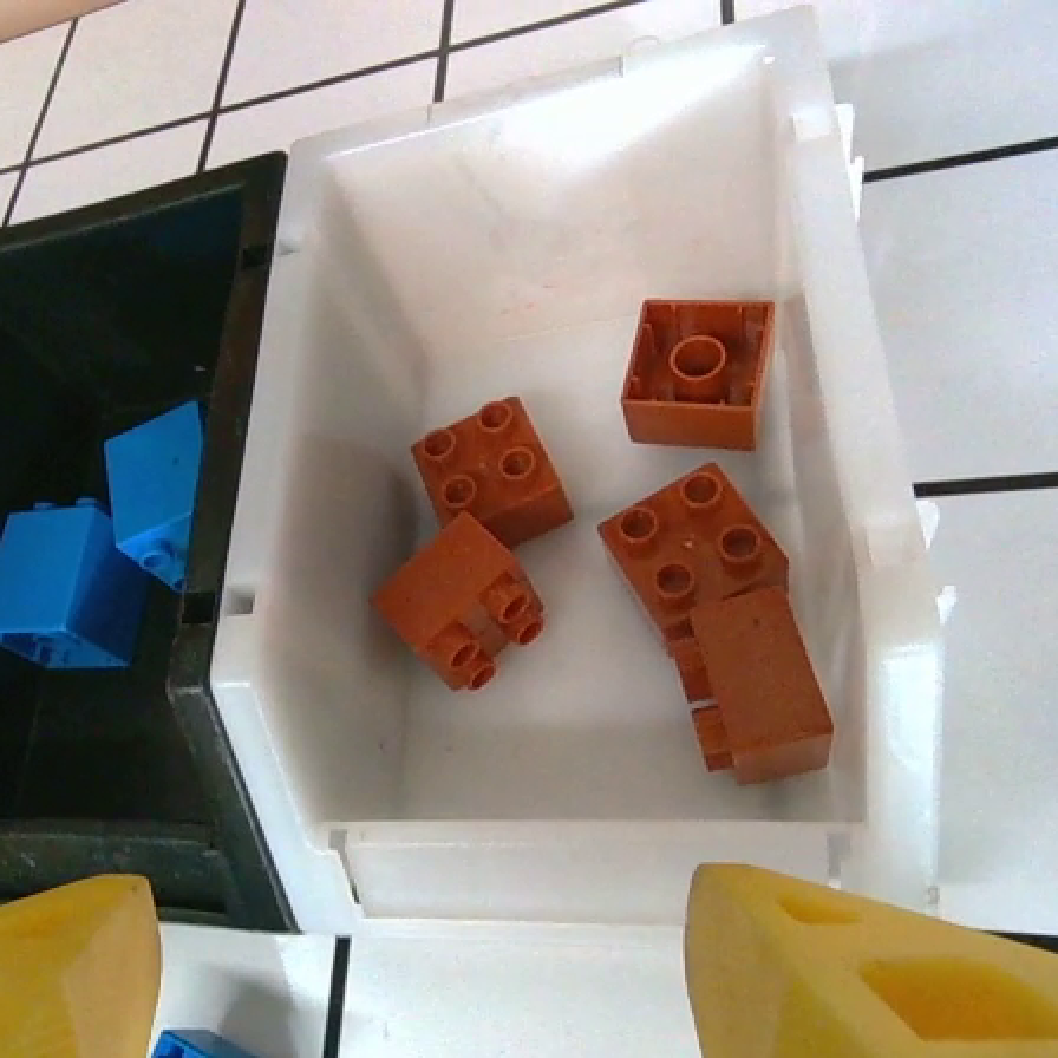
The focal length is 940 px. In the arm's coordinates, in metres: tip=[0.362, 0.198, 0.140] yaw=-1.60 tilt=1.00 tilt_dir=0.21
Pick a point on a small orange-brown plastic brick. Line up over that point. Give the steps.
Small orange-brown plastic brick: pixel (461, 603)
Where the gripper would land: (627, 1003)
Error right in the picture ≈ -0.020 m
Error up in the picture ≈ 0.081 m
Picture right, in the arm's axes = (cos(yaw), sin(yaw)) = (cos(-1.60), sin(-1.60)) = (-0.029, -1.000)
Picture up, in the arm's axes = (-sin(yaw), cos(yaw)) = (1.000, -0.029)
Move = error right * picture right + error up * picture up = -0.020 * (-0.029, -1.000) + 0.081 * (1.000, -0.029) = (0.082, 0.018) m
Target = tip + move = (0.362, 0.198) + (0.082, 0.018) = (0.444, 0.216) m
Distance to move = sqrt(0.082^2 + 0.018^2) = 0.084 m
Lined up to begin with (within 0.02 m)? 0.084 >= 0.02, so no
